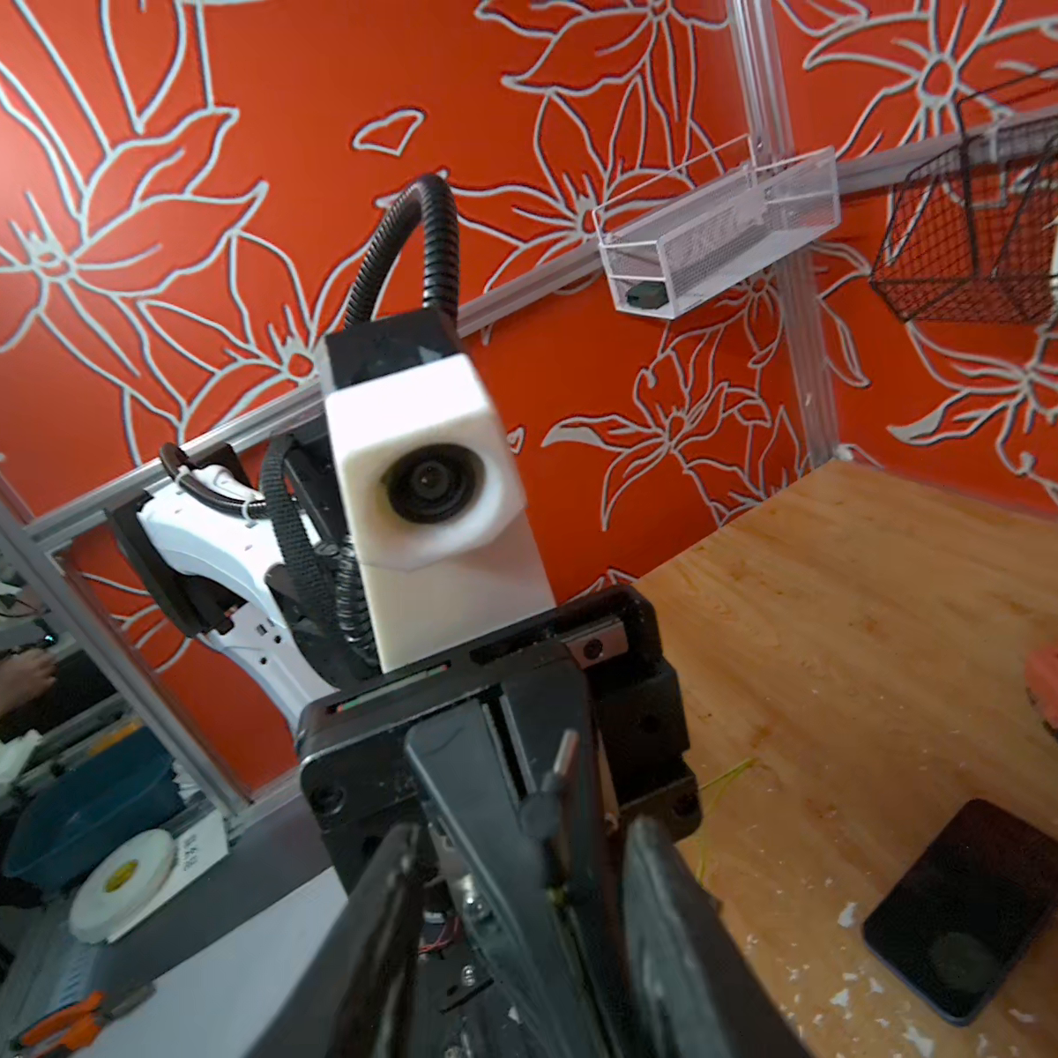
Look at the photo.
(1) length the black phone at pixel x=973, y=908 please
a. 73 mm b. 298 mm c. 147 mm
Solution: c
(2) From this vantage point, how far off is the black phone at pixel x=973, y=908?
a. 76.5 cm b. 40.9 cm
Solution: b
